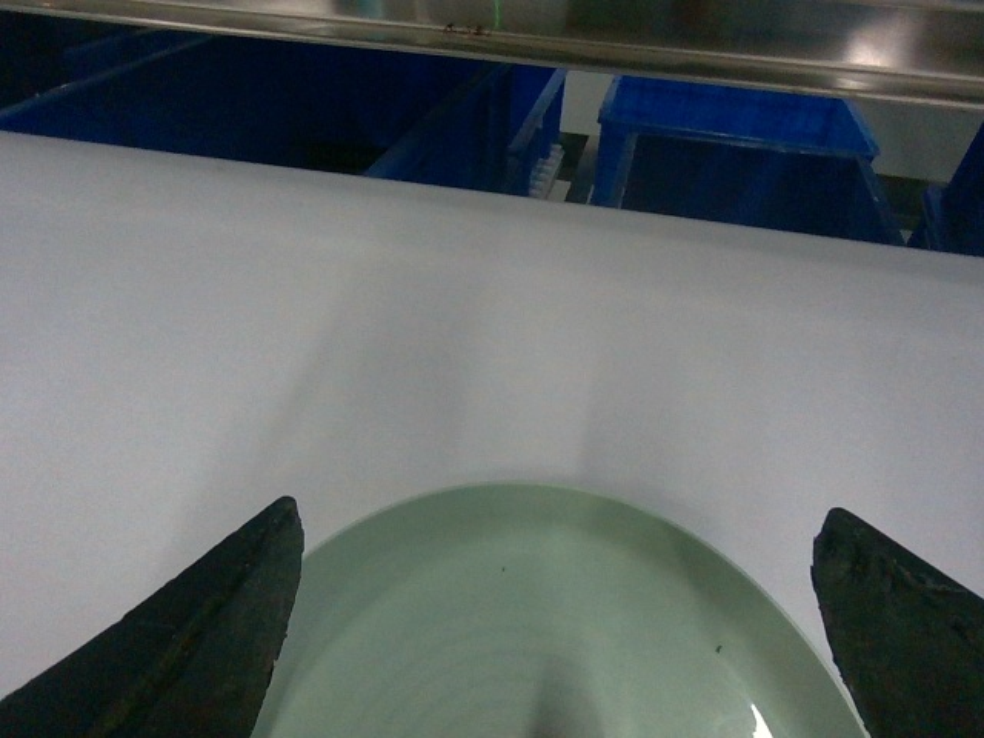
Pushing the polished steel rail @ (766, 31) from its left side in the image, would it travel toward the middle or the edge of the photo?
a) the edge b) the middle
a
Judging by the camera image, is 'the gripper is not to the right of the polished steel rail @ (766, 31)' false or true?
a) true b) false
a
